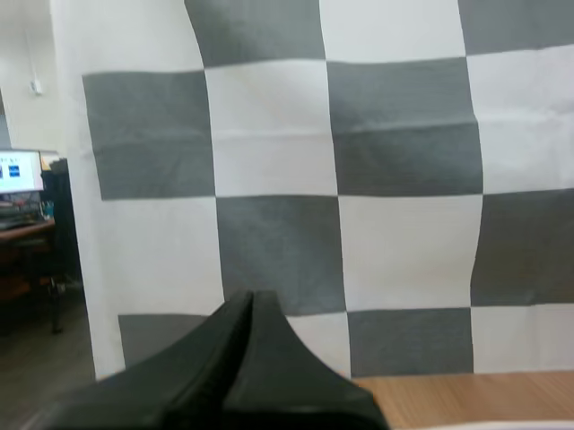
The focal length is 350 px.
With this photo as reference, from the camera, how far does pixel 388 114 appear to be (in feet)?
1.232

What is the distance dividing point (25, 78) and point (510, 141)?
3.908m

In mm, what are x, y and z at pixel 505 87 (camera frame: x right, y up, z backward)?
(223, 134, -362)

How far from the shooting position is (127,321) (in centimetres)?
46.0

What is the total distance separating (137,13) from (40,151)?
276.0cm

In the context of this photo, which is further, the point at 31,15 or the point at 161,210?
the point at 31,15

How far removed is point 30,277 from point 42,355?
752mm

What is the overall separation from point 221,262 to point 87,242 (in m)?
0.180

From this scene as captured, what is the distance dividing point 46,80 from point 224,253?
3.575 m

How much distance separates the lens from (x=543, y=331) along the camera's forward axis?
429 mm

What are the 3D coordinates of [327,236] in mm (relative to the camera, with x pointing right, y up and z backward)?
(42, -27, -425)

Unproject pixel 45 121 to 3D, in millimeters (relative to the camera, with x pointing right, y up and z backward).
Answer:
(-2219, 833, -3089)

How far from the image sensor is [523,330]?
1.411ft

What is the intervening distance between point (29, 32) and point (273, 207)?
12.402ft

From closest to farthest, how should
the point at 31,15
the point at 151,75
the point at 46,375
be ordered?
the point at 151,75, the point at 46,375, the point at 31,15

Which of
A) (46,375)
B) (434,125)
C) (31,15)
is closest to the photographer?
(434,125)

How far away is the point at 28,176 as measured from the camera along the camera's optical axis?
2509 mm

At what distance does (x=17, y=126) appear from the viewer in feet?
10.187

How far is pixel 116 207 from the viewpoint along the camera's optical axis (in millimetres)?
441

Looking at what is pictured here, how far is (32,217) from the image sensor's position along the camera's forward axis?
8.119 ft

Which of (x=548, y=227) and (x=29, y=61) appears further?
(x=29, y=61)

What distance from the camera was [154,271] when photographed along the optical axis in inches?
17.61

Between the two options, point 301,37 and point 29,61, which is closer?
point 301,37
